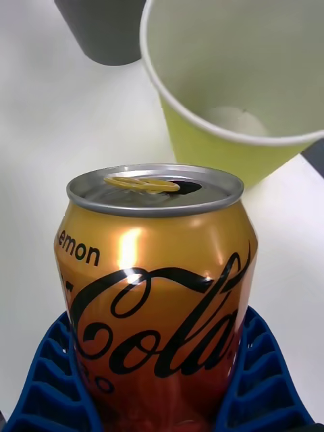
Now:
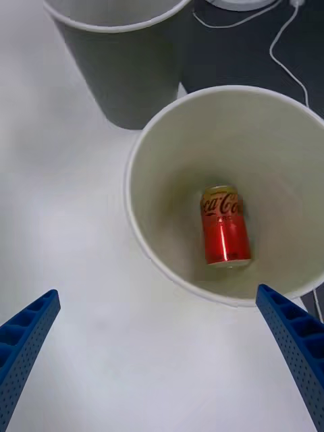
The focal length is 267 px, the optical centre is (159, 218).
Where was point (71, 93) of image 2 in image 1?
[53, 45]
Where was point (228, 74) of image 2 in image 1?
out of view
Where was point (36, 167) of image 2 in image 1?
[36, 125]
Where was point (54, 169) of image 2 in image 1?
[55, 123]
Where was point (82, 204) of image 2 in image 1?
[93, 151]
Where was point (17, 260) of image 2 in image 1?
[41, 219]
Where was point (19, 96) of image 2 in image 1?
out of view
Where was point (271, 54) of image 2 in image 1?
out of view
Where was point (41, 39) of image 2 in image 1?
out of view
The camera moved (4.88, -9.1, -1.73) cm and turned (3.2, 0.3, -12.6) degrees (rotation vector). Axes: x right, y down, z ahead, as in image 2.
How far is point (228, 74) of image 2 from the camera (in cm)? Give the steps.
In image 1: out of view, so can't triangulate
Estimated depth ~ 57.1 cm
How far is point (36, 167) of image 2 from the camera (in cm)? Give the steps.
In image 1: (36, 125)
Lens distortion: small
With the camera's turn undone = (36, 125) rotated by (-3.2, -0.3, 12.6) degrees = (58, 117)
Disparity in y = 117 - 167 = -50 px
Pixels from centre = 117 - 218 = -101 px
Depth = (focal length * move down - pixels from centre * move ahead) / disparity = (267 * (-9.1) - (-101) * (-1.73)) / (-50) = (-2429.7 - 174.73) / (-50) = -2604.43 / (-50) = 52.1 cm
